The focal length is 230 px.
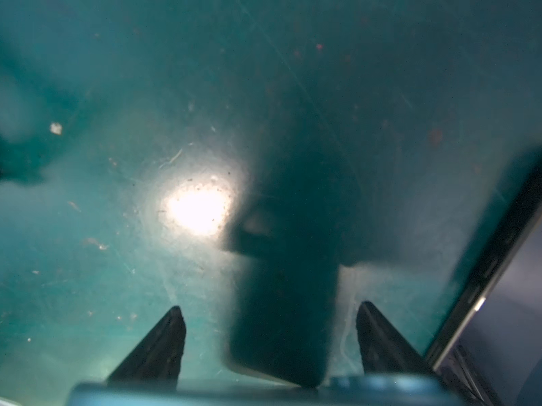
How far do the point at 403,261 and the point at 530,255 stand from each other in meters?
0.048

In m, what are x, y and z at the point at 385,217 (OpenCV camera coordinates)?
(0.050, 0.006, 0.102)

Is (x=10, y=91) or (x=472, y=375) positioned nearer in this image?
(x=10, y=91)

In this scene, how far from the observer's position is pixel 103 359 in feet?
0.540

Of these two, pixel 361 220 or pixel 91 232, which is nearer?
pixel 361 220

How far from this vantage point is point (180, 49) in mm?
86

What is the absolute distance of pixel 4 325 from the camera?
16.4 centimetres

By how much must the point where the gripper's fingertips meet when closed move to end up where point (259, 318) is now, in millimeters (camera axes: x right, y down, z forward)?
(-4, 14, 35)

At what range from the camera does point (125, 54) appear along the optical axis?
0.089 meters

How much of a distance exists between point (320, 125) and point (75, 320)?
0.639 ft

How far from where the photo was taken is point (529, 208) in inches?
3.62

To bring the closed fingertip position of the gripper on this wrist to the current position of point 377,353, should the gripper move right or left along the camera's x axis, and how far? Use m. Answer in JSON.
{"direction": "right", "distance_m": 0.040}

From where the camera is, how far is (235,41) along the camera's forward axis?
0.274 ft

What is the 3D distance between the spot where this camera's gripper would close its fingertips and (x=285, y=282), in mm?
28

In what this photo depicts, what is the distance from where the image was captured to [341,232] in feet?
0.350

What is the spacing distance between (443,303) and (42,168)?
0.210 m

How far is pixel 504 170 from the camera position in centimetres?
9.0

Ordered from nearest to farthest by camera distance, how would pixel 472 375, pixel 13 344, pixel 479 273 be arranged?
pixel 479 273, pixel 472 375, pixel 13 344

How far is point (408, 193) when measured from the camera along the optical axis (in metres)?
0.097

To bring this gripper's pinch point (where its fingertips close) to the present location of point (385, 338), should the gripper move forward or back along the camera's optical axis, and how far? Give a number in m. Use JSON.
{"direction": "back", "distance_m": 0.020}

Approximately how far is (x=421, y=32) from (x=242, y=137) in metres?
0.072

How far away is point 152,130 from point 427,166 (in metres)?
0.116

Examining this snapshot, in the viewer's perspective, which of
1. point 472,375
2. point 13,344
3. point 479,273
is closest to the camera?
point 479,273

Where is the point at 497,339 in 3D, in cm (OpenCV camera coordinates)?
(11.1, 6.2, 11.8)

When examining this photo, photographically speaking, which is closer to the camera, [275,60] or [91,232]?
[275,60]

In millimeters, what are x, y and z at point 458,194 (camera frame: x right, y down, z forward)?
(76, -4, 95)

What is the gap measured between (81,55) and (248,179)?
0.279 feet
